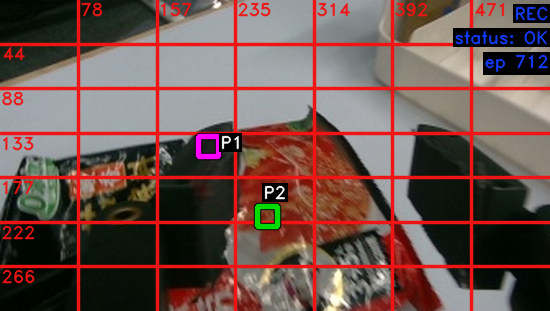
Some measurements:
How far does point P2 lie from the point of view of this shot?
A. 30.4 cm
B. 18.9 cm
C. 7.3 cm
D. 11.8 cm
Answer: B. 18.9 cm
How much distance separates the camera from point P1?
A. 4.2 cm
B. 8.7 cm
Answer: B. 8.7 cm
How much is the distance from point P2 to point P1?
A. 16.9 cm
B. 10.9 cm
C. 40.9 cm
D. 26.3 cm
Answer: B. 10.9 cm
